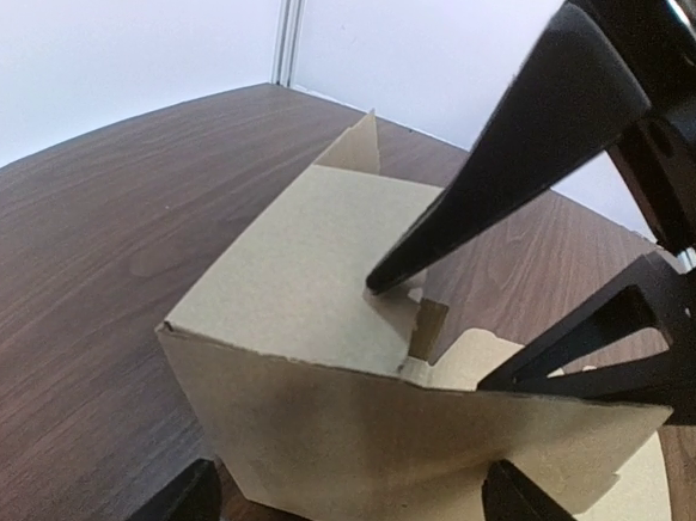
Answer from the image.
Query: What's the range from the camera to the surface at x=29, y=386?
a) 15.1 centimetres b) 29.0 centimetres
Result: a
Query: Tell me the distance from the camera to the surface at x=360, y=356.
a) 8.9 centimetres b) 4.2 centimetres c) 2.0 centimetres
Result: a
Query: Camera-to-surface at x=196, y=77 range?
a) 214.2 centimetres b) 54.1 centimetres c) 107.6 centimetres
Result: b
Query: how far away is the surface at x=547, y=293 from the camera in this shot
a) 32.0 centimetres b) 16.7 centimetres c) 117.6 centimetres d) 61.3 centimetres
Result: a
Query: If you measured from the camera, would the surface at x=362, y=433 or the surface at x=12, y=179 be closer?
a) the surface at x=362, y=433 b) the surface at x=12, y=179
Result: a
